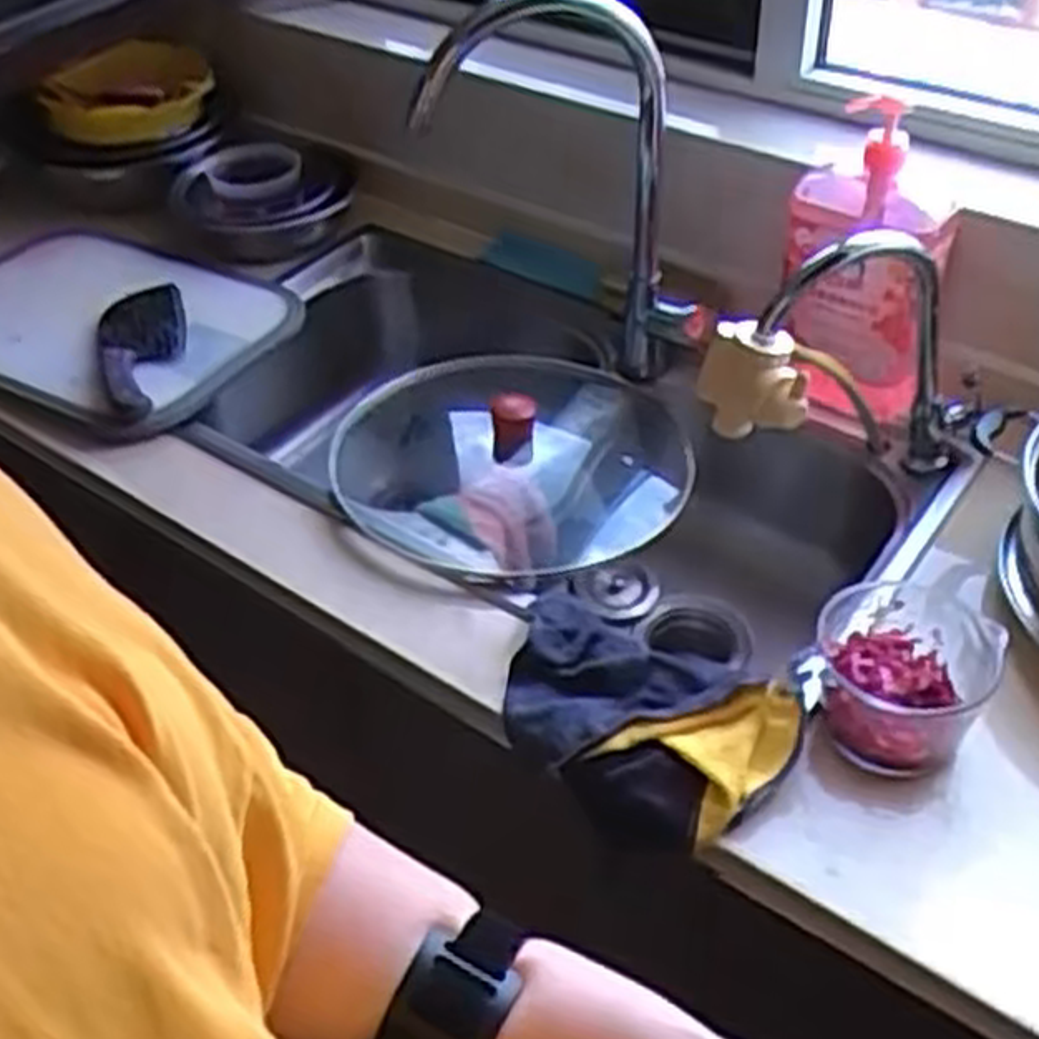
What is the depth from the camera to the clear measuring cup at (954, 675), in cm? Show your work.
Edge pixels: (911, 582), (911, 776)
True size across the line of sight ≈ 13.3 cm
Apparent size = 776 - 582 = 194 px
Focal length ≈ 1210 px
Depth = focal length * true size / apparent size = 1210 * 13.3 / 194 = 83.0 cm
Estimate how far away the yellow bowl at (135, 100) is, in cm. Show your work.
Edge pixels: (48, 127), (210, 65)
True size across the line of sight ≈ 19.9 cm
Apparent size = sqrt((210 - 48)^2 + (127 - 65)^2) = 173 px
Depth = focal length * true size / apparent size = 1210 * 19.9 / 173 = 139.2 cm
